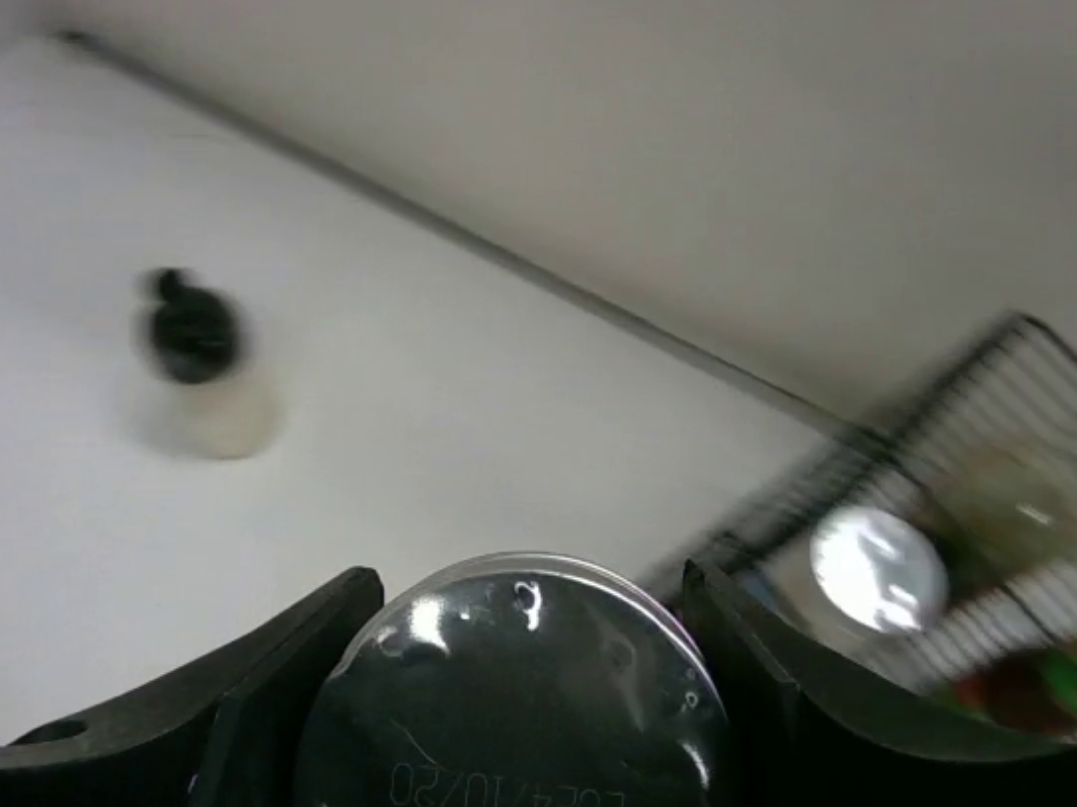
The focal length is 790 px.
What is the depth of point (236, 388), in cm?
47.4
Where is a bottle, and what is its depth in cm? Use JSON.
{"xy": [196, 337], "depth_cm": 44.4}
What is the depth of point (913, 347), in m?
0.54
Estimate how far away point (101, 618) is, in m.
0.48
